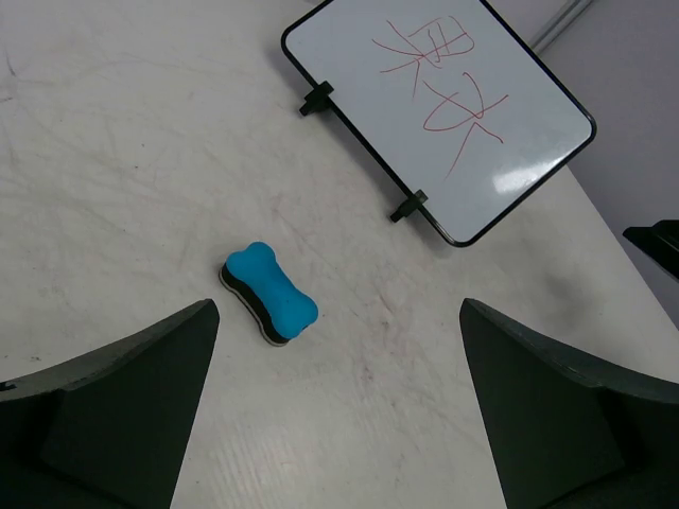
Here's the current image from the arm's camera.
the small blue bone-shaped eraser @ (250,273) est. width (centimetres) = 3.3
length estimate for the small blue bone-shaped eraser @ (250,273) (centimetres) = 7.0
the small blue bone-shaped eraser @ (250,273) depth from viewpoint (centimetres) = 28.3
